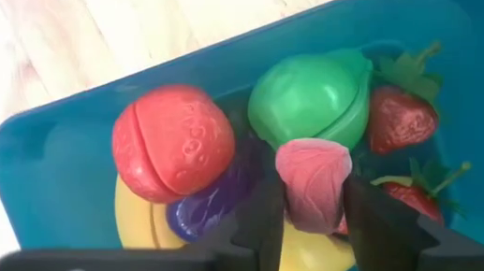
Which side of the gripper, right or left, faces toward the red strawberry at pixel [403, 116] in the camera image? right
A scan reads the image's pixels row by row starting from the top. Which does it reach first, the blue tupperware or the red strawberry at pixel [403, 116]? the red strawberry
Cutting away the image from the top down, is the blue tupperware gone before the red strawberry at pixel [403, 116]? no
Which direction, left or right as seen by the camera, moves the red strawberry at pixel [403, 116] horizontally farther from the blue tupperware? right
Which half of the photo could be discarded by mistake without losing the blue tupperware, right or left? right
